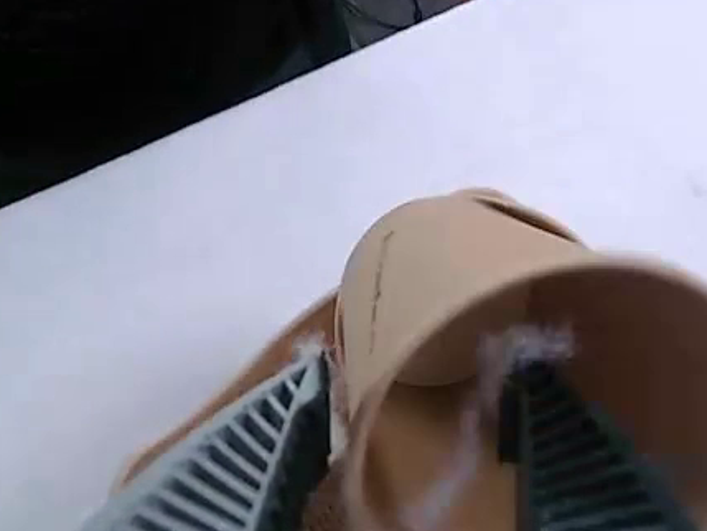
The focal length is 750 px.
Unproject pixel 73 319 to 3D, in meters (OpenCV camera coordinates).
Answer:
(-0.138, 0.026, 0.371)

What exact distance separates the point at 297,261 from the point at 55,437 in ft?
0.457

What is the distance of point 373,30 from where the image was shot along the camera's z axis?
1086 mm

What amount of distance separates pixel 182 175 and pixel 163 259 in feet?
0.152

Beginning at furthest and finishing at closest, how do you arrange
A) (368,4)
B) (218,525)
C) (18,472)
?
1. (368,4)
2. (18,472)
3. (218,525)

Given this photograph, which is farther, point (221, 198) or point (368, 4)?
point (368, 4)

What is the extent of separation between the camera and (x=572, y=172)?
36.8 cm

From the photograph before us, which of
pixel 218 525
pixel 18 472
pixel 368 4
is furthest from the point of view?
pixel 368 4

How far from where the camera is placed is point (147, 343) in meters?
0.365

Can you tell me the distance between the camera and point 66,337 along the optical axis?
36.9 cm

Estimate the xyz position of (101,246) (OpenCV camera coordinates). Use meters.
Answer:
(-0.128, -0.010, 0.381)

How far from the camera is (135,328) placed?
1.204 feet

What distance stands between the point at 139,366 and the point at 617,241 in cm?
23.5

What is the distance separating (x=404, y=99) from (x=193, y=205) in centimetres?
12.3

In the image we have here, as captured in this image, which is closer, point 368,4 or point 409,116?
point 409,116

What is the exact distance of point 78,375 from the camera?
363mm

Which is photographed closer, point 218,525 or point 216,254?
point 218,525

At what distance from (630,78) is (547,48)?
45mm

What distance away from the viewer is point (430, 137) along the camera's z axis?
0.383 meters

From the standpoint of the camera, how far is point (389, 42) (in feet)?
1.325

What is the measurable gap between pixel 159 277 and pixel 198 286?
0.021 metres

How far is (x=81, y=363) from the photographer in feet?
1.195

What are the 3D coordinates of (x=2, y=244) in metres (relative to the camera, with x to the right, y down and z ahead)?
(-0.179, -0.011, 0.384)
